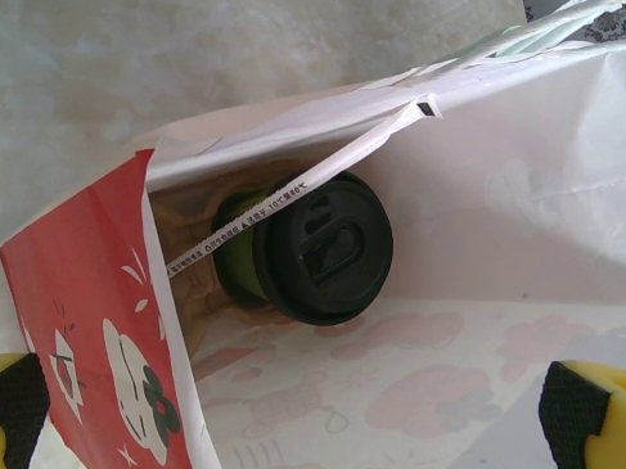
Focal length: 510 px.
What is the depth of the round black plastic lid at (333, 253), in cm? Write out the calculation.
Real size ≈ 8.2 cm
Edges: (266, 295), (388, 220)
Size in the image = √((388 − 266)² + (295 − 220)²) = 143 px
Distance from the camera = focal length × real size ÷ size in the image = 510 × 8.2 ÷ 143 = 29.2 cm
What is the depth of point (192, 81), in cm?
38.4
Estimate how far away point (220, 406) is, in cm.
25.3
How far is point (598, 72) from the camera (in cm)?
20.9
